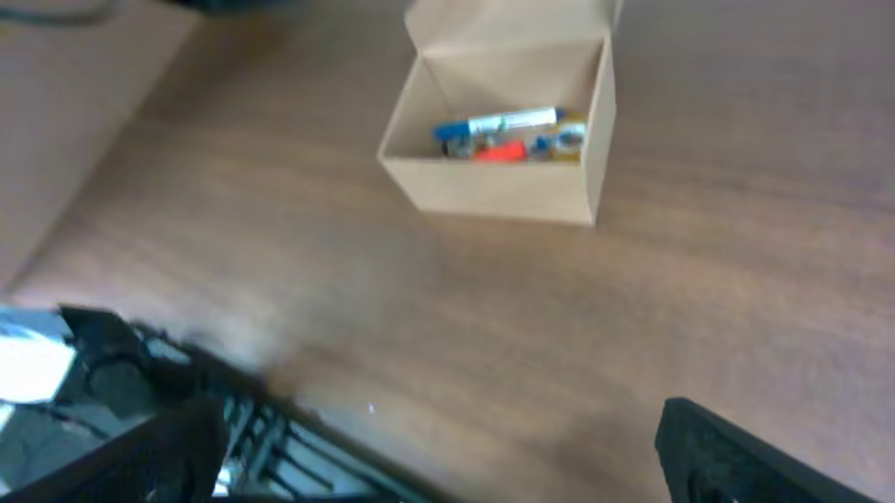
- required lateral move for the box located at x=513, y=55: right
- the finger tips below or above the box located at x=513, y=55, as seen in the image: below
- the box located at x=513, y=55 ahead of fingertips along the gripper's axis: 40.8 centimetres
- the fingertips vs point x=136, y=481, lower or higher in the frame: higher
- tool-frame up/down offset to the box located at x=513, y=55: 6.1 centimetres up
